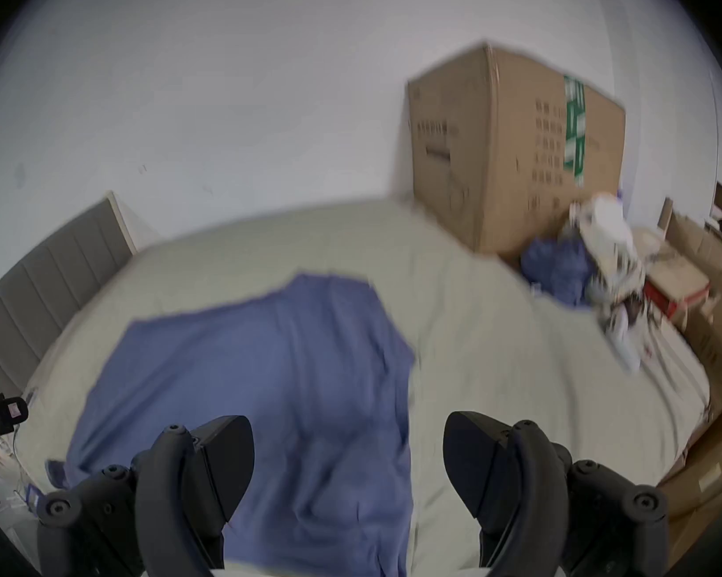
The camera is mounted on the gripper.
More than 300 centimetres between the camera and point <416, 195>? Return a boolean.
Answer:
false
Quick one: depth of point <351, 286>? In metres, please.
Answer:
0.48 metres
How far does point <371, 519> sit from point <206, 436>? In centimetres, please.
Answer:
23 centimetres
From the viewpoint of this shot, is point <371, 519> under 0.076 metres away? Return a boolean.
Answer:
false
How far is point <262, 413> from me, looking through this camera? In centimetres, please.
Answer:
29 centimetres
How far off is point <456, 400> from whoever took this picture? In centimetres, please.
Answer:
30 centimetres
